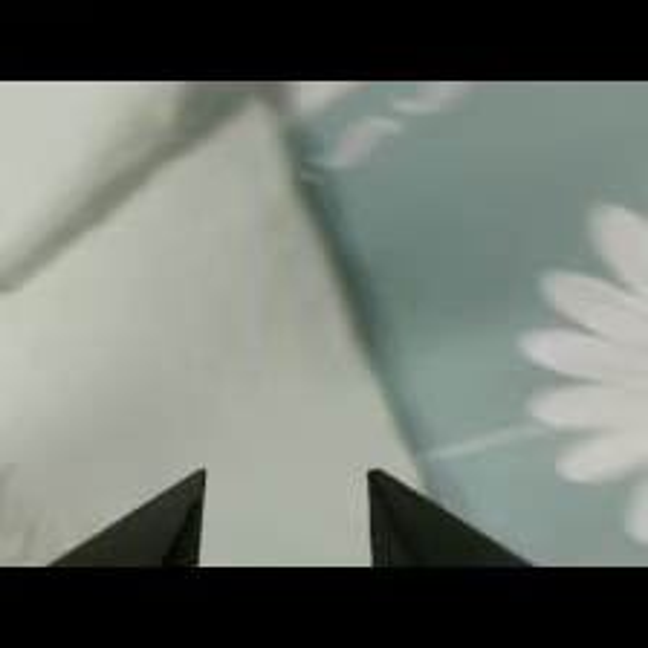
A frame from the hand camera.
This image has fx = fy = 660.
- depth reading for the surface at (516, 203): 20.1 centimetres
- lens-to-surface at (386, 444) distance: 25.9 centimetres
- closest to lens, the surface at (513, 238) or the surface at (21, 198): The surface at (513, 238)
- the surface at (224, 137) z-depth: 26.0 centimetres
